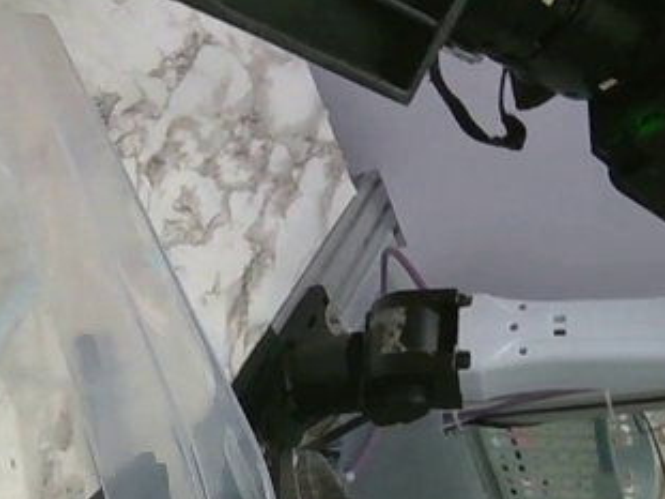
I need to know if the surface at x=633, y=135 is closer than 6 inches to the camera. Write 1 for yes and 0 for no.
0
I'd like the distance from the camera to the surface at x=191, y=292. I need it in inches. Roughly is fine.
22
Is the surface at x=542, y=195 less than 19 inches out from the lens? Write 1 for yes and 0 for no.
0
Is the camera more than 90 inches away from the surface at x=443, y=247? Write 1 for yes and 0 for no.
0
